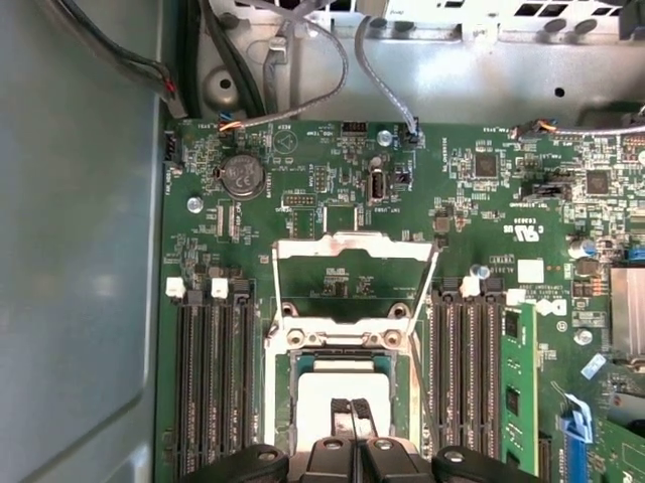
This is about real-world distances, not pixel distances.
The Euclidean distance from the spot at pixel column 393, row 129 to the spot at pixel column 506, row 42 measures 88mm.
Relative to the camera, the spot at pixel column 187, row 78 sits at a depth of 216mm.
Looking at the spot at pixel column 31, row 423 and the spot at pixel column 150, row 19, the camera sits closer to the spot at pixel column 31, row 423.
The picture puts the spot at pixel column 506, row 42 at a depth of 221mm.
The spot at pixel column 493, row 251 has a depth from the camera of 201mm.
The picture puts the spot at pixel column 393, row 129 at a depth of 203mm.
